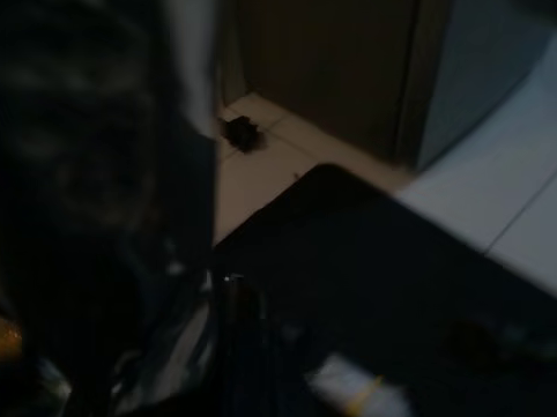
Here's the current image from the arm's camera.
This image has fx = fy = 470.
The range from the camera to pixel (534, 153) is 861 mm.
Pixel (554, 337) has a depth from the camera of 628 mm.
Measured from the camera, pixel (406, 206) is 798 mm away.
